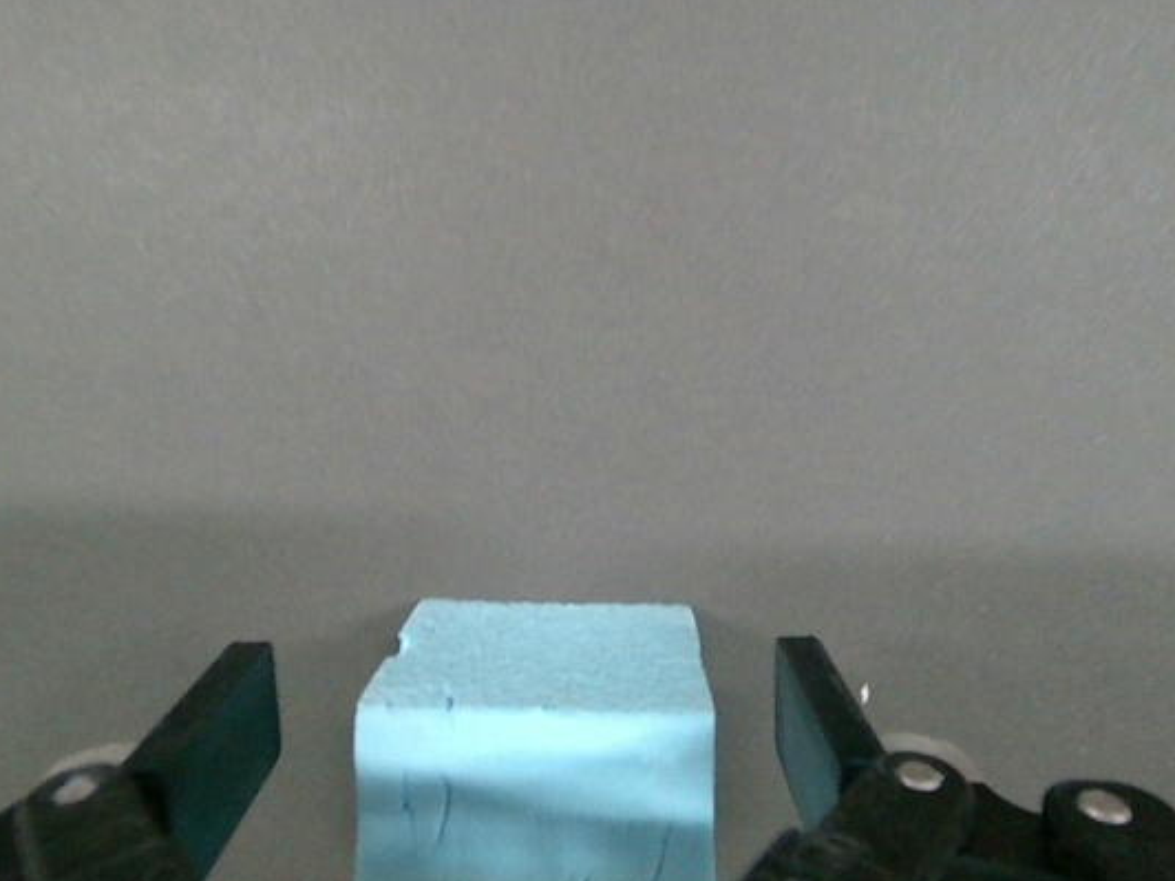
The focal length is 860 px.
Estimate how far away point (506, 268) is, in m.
0.182
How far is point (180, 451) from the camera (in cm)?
18.5
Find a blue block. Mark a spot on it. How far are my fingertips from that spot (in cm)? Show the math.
Where the fingertips would meet: at (529, 695), depth ≈ 16.4 cm
Blue block: at (533, 760), depth ≈ 14.1 cm
Ahead = object depth - fingertip depth = 14.1 - 16.4 = -2.3 cm
Right of the fingertips ≈ 0.2 cm
Down from the fingertips ≈ 0.2 cm
Distance = √(ahead² + right² + down²) = √((-2.3)² + 0.2² + 0.2²) = 2.3 cm
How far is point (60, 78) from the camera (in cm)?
18.5
